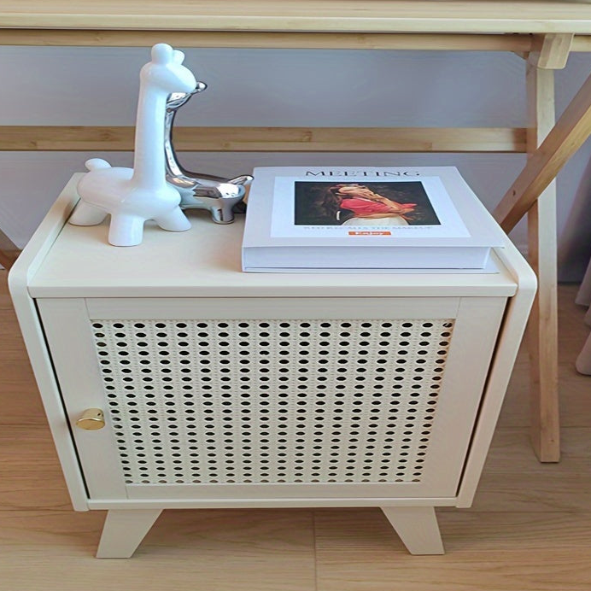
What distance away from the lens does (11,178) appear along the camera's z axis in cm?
154

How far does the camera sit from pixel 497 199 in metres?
1.58

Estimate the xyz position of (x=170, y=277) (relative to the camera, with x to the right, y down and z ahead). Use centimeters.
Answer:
(-13, -2, 77)

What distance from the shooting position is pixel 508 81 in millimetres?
1408

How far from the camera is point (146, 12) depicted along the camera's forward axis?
30.7 inches

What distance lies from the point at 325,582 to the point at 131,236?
54 centimetres

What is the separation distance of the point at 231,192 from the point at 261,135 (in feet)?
1.01

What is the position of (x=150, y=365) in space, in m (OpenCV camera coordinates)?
(-0.17, 0.08, 0.83)

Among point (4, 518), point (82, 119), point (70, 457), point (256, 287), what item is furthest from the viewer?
point (82, 119)

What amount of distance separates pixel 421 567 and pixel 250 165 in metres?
0.89

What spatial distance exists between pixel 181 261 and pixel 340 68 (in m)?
0.74

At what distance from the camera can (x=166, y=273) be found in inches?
30.7

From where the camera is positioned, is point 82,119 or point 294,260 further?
point 82,119

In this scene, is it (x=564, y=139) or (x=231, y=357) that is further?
(x=564, y=139)

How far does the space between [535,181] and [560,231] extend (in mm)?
586

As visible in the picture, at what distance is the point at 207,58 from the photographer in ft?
4.53

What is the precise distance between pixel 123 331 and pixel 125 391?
91mm

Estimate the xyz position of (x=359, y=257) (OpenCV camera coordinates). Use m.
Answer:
(0.07, -0.04, 0.78)

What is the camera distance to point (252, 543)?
3.43 ft

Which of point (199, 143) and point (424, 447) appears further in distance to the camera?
point (199, 143)

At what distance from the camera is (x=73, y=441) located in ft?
2.92

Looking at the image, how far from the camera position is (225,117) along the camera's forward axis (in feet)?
4.75

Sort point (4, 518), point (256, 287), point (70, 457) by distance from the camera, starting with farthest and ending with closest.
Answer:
point (4, 518) > point (70, 457) > point (256, 287)
